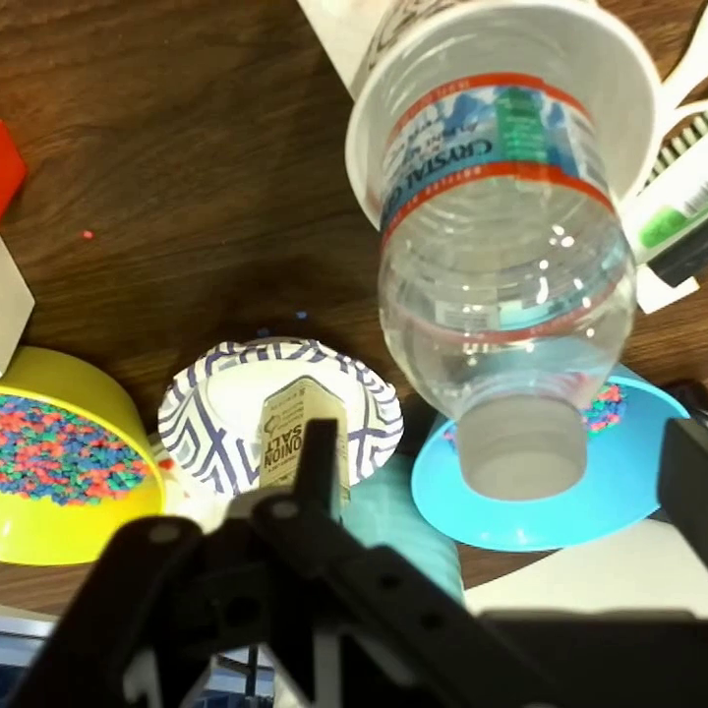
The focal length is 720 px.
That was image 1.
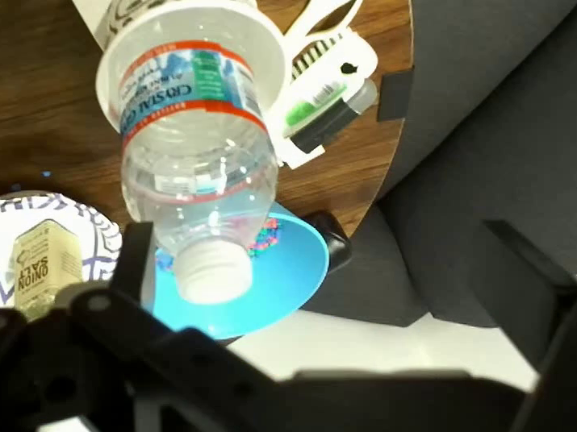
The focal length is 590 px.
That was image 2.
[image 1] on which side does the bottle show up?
right
